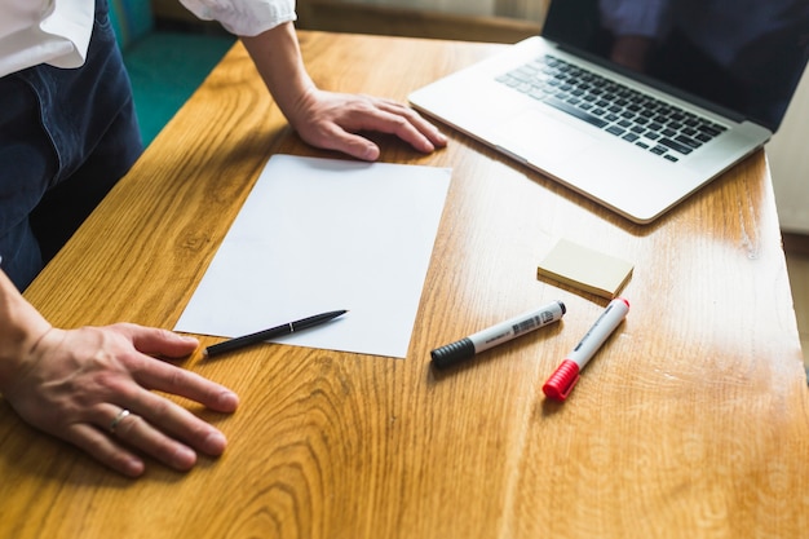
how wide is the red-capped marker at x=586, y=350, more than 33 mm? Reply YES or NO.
NO
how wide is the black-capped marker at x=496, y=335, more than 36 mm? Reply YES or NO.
NO
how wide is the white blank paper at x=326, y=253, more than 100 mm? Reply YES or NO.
YES
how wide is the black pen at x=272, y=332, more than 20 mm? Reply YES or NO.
NO
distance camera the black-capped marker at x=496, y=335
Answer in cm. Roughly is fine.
~104 cm
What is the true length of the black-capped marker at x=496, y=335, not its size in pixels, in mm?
~126 mm
